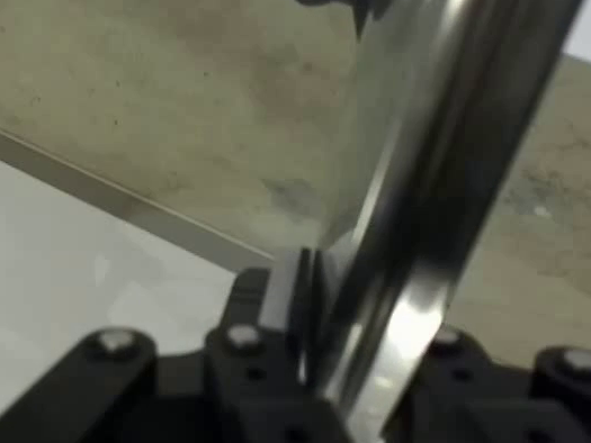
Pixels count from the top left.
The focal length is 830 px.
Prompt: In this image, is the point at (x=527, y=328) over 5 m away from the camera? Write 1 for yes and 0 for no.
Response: 0

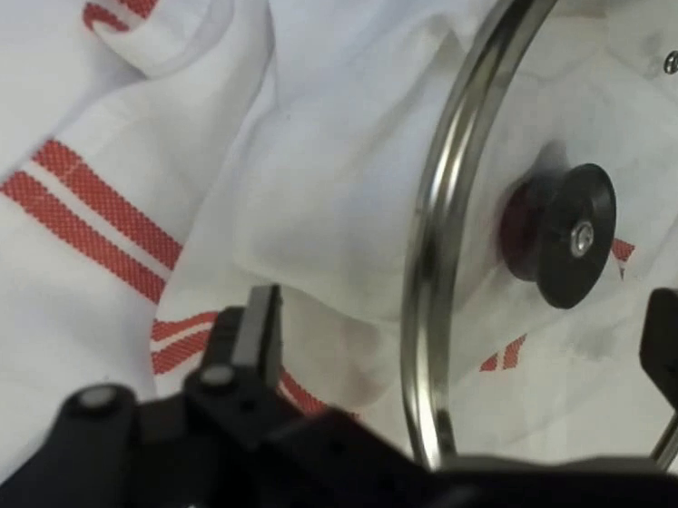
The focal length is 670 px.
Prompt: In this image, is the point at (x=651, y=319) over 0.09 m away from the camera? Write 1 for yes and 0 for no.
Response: 1

